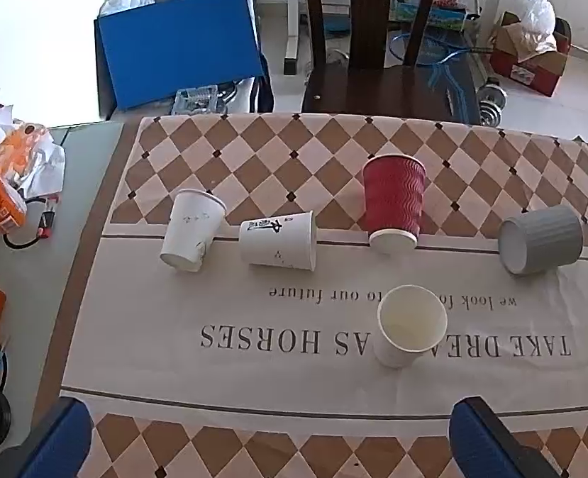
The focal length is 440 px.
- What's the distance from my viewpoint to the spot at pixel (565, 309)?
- 20.8 in
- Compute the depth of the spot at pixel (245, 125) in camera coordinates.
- 28.3 in
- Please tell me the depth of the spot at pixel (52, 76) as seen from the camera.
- 34.4 in
